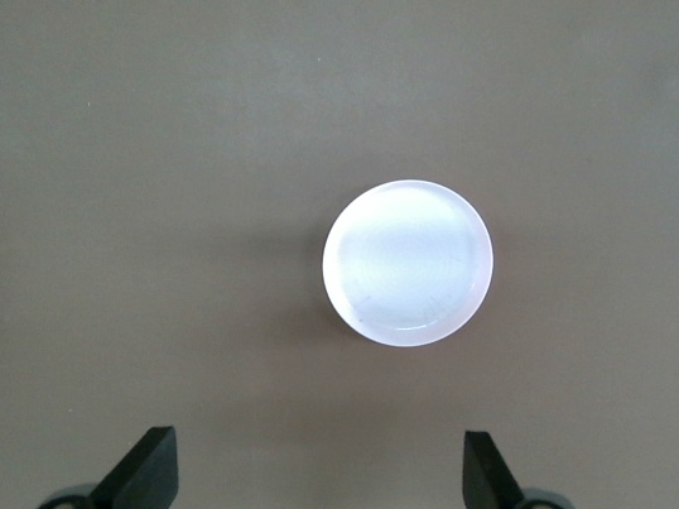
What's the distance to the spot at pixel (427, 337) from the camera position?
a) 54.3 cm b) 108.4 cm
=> a)
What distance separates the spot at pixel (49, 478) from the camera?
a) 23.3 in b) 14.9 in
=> a)
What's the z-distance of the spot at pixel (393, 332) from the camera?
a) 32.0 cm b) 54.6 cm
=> b)
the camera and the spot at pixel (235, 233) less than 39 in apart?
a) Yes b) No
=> a)
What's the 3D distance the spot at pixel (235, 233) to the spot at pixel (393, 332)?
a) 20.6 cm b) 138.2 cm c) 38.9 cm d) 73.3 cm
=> a)
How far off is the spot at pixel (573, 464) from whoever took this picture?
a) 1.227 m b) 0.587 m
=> b)
